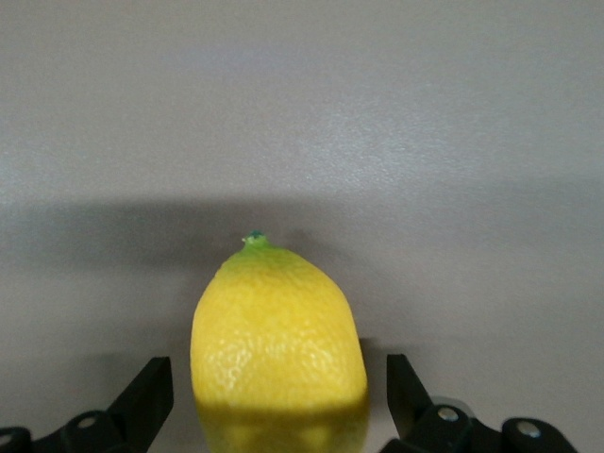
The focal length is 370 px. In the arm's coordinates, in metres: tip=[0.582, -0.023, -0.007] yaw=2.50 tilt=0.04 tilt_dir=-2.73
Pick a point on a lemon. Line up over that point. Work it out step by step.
Lemon: at (279, 377)
Spot straight below the gripper: (280, 360)
Offset right in the picture ≈ 0.002 m
Offset up in the picture ≈ 0.020 m (measured in the arm's xy plane; from this camera angle, the point appears below the landing spot)
Picture right, in the arm's axes = (cos(yaw), sin(yaw)) = (cos(2.50), sin(2.50)) = (-0.801, 0.598)
Picture up, in the arm's axes = (-sin(yaw), cos(yaw)) = (-0.598, -0.801)
Move = offset right · picture right + offset up · picture up = 0.002 · (-0.801, 0.598) + 0.020 · (-0.598, -0.801) = (-0.014, -0.015) m
New position = tip + move = (0.582, -0.023) + (-0.014, -0.015) = (0.568, -0.038) m
Distance to move = √((-0.014)² + (-0.015)²) = 0.021 m
Lined up before moving (within 0.02 m)? 0.021 ≥ 0.02, so no
